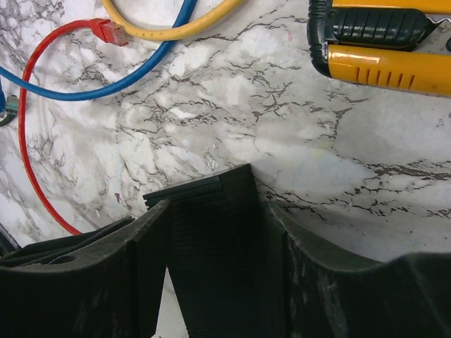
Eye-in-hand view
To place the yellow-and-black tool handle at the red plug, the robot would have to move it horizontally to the left in the image.
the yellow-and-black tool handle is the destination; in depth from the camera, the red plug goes closer
